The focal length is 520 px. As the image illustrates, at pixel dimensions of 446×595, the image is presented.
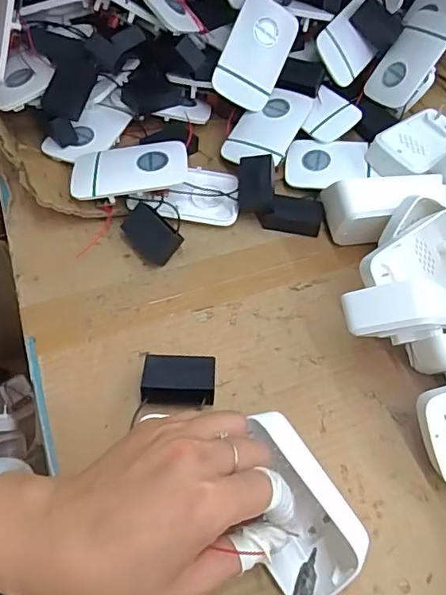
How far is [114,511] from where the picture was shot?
241 millimetres

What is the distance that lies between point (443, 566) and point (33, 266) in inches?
13.75

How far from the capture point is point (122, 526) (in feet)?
0.778

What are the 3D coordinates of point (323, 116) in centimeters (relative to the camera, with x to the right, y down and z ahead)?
(9.8, -17.6, 48.9)

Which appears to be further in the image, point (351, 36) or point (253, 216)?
point (351, 36)

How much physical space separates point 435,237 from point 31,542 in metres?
0.330

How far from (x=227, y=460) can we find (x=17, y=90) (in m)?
0.347

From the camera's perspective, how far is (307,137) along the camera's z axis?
0.489 meters

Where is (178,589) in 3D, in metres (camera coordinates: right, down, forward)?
(-0.020, 0.132, 0.248)

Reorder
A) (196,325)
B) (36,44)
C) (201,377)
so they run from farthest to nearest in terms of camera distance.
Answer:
(36,44) → (196,325) → (201,377)

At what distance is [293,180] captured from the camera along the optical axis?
47.2 centimetres

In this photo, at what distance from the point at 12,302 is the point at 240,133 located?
72.5 centimetres

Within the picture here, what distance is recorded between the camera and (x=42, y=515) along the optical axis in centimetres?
25.2

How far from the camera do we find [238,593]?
303 mm

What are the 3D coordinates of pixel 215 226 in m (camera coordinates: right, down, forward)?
(-0.006, -0.062, 0.448)

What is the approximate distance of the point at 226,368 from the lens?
1.235ft

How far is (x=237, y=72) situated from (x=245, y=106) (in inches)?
1.24

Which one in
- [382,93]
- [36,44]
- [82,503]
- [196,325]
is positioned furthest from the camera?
[382,93]

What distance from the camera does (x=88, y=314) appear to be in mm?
396

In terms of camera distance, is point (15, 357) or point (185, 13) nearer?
point (185, 13)

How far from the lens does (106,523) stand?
0.785 ft

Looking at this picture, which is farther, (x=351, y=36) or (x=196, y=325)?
(x=351, y=36)

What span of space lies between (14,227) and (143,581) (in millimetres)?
307
